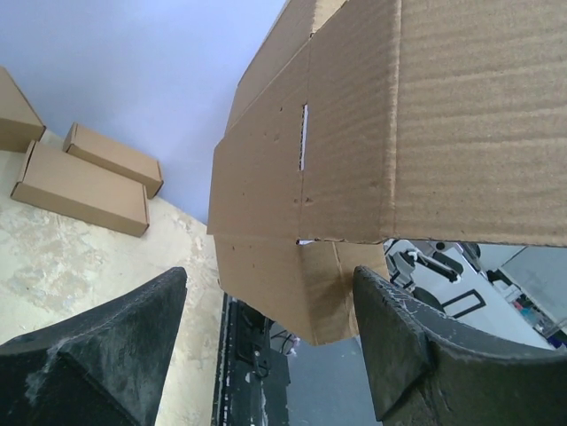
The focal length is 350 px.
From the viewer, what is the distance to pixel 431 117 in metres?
0.090

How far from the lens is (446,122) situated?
0.088m

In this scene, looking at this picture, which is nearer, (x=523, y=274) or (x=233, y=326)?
(x=233, y=326)

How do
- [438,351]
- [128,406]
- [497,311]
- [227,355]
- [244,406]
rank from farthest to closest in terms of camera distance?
[497,311] → [227,355] → [244,406] → [128,406] → [438,351]

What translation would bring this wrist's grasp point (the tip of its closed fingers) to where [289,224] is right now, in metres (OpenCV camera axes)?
(0.009, -0.021, 0.008)

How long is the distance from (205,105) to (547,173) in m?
0.757

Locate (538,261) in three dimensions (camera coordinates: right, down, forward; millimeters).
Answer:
(1868, 338, 2542)

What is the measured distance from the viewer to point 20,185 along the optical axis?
497 millimetres

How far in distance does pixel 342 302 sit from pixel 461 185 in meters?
0.081

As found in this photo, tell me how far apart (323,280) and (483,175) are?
0.271 feet

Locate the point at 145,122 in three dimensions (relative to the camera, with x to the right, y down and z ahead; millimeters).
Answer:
(-315, -208, 759)

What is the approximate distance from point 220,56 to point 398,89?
70.6 centimetres

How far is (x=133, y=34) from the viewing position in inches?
26.79

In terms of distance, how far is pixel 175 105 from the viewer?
2.459 ft

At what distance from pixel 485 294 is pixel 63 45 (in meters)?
2.734

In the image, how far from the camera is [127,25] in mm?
673

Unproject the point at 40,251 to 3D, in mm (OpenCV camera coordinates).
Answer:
(-341, 49, 469)

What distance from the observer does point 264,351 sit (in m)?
0.606

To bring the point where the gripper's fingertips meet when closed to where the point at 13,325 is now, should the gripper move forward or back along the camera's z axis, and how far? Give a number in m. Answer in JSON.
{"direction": "forward", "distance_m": 0.229}

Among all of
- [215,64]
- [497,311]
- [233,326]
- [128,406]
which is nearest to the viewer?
[128,406]

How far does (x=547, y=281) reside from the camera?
2.458 meters

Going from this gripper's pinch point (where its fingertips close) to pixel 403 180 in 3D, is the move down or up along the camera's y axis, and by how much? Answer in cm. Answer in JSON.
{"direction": "up", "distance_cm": 3.4}

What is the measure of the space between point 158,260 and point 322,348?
0.391 meters

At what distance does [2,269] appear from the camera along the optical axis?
1.364ft

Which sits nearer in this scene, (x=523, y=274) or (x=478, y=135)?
(x=478, y=135)

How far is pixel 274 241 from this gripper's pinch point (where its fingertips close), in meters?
0.028

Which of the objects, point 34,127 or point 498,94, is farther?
point 34,127
